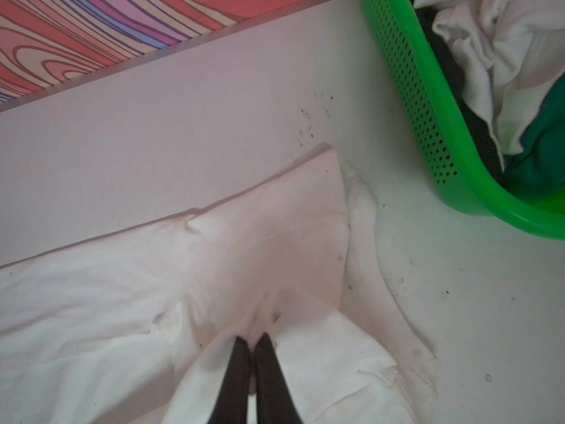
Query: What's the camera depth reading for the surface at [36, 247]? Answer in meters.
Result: 0.281
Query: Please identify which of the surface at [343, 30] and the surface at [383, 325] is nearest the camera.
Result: surface at [383, 325]
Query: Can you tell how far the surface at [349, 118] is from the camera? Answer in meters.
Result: 0.307
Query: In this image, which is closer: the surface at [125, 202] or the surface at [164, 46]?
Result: surface at [125, 202]
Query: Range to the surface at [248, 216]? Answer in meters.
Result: 0.279
